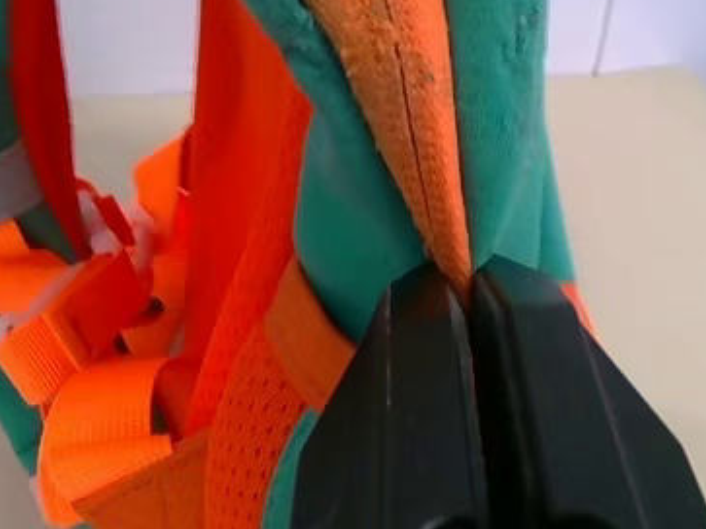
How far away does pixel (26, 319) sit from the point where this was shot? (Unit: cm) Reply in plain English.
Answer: I'd estimate 19.2 cm.
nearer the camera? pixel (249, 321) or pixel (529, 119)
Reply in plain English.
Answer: Pixel (529, 119) sits closer.
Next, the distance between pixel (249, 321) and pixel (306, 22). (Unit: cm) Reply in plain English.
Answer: Close to 6.0 cm.
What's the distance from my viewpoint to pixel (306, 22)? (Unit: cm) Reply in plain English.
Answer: 8.1 cm.
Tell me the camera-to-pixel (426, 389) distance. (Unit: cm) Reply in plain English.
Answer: I'd say 6.8 cm.
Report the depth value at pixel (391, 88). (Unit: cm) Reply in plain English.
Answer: Around 8.0 cm.
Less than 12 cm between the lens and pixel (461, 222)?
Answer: yep
